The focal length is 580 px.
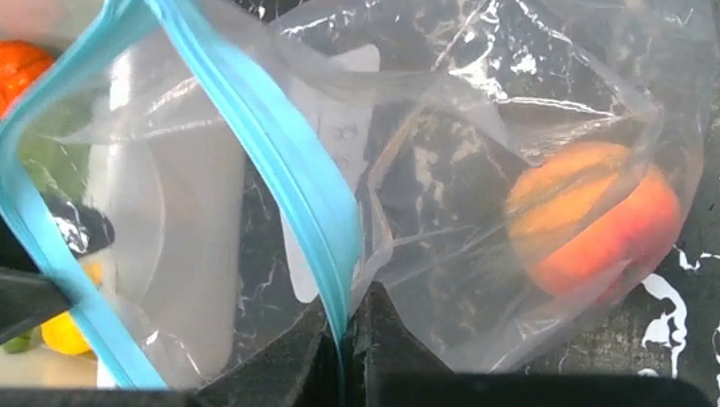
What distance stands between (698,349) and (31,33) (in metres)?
0.54

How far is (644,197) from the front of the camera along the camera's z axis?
0.31 meters

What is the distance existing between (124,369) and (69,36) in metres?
0.37

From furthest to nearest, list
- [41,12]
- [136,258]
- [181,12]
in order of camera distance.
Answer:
1. [41,12]
2. [136,258]
3. [181,12]

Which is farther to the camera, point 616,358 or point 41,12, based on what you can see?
point 41,12

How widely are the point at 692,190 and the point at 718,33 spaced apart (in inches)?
3.43

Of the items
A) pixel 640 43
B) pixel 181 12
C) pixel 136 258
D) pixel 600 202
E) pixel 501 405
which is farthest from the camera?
pixel 640 43

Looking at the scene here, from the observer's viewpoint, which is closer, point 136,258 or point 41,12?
point 136,258

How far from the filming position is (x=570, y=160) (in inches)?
12.66

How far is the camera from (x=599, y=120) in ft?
1.10

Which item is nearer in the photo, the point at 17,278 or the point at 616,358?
the point at 17,278

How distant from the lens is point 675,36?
1.057 ft

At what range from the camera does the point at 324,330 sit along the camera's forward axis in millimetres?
110

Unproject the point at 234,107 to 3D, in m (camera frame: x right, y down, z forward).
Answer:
(-0.025, -0.019, 0.119)

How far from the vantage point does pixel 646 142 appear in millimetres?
325

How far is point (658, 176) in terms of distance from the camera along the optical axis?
1.044 ft

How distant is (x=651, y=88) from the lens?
0.33 m

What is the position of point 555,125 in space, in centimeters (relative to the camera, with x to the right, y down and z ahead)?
(11.5, -4.5, 33.6)

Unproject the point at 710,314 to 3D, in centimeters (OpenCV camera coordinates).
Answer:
(19.7, 6.3, 31.4)

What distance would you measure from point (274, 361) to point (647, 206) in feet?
0.92

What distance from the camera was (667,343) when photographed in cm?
32.4

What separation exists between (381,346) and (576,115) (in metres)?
0.28
